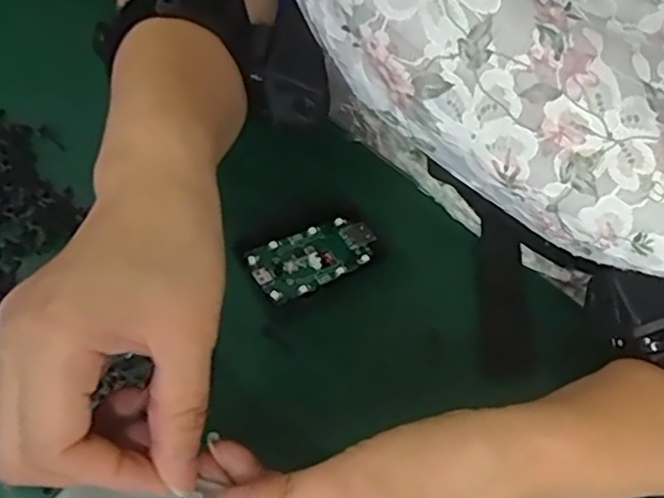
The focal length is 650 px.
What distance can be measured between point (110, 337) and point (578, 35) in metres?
0.183

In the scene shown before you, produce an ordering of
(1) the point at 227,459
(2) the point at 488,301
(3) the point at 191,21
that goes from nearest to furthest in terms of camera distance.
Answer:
(1) the point at 227,459
(3) the point at 191,21
(2) the point at 488,301

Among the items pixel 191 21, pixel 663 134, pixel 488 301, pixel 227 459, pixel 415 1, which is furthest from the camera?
pixel 488 301

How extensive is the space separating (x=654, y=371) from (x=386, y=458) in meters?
0.123

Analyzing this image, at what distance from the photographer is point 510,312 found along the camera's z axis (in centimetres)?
33.9

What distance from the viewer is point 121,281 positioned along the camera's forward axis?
231mm

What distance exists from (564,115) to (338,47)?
104mm

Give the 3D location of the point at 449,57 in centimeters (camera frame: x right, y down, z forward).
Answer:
(4.4, -6.8, 23.7)

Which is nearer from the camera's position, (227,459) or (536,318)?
(227,459)

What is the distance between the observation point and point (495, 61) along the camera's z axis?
0.234m

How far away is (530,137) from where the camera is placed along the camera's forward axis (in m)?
0.227

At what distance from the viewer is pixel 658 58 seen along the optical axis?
0.644 feet

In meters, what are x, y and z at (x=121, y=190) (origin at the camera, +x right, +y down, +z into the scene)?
(-0.074, -0.020, 0.258)

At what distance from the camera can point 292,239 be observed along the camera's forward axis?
33.8cm

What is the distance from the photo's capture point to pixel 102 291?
0.227 meters

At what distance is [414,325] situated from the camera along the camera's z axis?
34.1 cm

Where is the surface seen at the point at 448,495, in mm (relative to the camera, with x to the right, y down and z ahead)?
(39, 82, 208)

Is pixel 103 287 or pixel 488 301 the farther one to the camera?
pixel 488 301

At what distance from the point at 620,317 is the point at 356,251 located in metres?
0.137

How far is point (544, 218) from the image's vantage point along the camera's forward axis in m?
0.245

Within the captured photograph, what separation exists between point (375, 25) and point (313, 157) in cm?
14.5

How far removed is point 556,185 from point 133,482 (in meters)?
0.180

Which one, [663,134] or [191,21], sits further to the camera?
[191,21]
